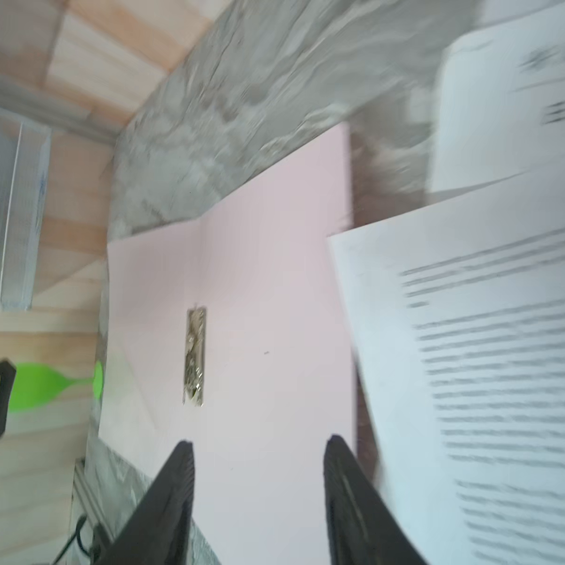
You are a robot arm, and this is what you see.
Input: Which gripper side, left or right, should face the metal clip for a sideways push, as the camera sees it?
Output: left
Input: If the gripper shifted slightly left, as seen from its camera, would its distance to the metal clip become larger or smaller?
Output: smaller
